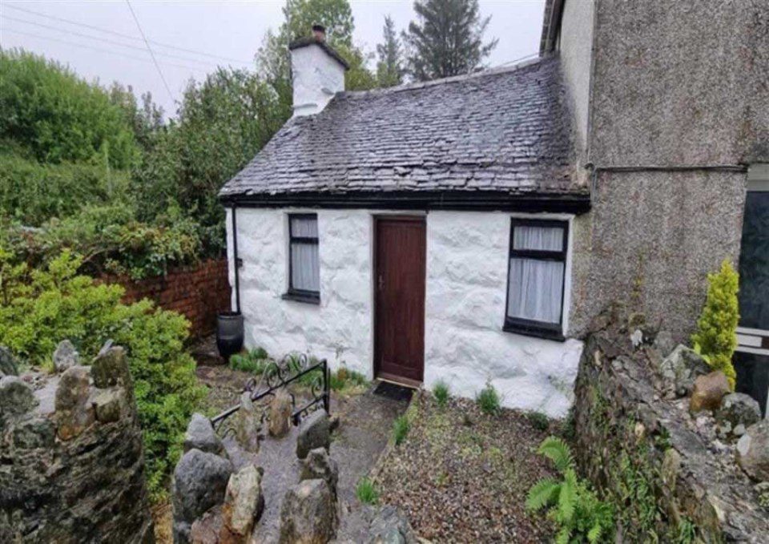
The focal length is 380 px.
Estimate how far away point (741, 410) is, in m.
2.320
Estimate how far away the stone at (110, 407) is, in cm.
256.2
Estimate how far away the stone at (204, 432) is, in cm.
221.5
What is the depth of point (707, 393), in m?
2.564
